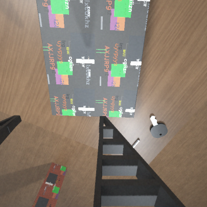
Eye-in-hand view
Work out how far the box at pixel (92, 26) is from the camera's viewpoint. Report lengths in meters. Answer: ~0.127 m.
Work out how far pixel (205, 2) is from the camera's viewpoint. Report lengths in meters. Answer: ~0.129 m.
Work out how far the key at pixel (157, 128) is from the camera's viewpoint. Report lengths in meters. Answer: ~0.209 m.
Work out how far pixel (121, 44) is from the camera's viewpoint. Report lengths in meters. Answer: ~0.134 m.
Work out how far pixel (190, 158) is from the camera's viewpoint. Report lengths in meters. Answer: ~1.473 m.
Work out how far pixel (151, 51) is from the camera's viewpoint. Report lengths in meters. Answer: ~0.156 m.
